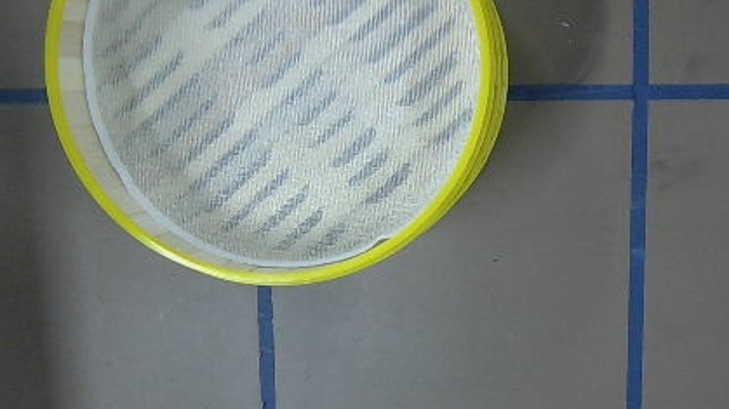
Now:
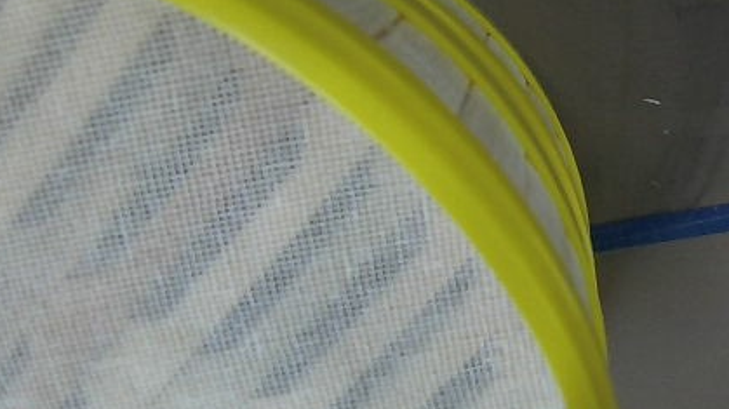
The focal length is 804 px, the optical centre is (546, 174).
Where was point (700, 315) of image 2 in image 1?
[576, 145]
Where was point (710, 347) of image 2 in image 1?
[580, 165]
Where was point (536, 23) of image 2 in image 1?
out of view
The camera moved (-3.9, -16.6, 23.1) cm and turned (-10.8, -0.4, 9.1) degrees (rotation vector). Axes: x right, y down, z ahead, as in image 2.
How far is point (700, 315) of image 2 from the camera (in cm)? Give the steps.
In image 1: (576, 145)
Lens distortion: small
Without the rotation = (576, 145) rotated by (10.8, 0.4, -9.1) degrees = (565, -14)
Shift in y = -14 − 315 = -329 px
Pixels from centre = -14 − 174 = -188 px
Depth = (focal length × move down − pixels from centre × move ahead) ÷ shift = (804 × (-16.6) − (-188) × 23.1) ÷ (-329) = (-13346.4 − (-4342.8)) ÷ (-329) = -9003.6 ÷ (-329) = 27.4 cm
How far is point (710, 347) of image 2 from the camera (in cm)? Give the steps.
In image 1: (580, 165)
Lens distortion: small
Without the rotation = (580, 165) rotated by (10.8, 0.4, -9.1) degrees = (572, 6)
Shift in y = 6 − 347 = -341 px
Pixels from centre = 6 − 174 = -168 px
Depth = (focal length × move down − pixels from centre × move ahead) ÷ shift = (804 × (-16.6) − (-168) × 23.1) ÷ (-341) = (-13346.4 − (-3880.8)) ÷ (-341) = -9465.6 ÷ (-341) = 27.8 cm
